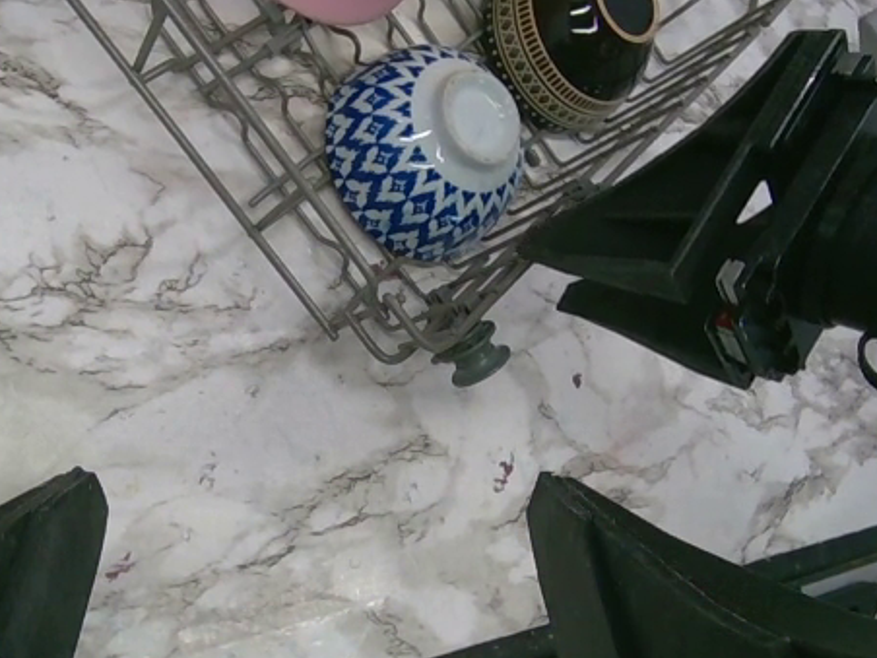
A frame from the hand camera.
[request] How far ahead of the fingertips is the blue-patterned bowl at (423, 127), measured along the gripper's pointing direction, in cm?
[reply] ~25.5 cm
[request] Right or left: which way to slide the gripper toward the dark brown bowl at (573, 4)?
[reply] right
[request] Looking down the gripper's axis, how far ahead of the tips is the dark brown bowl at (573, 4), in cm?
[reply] ~35.7 cm
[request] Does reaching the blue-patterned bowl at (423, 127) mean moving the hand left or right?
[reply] right
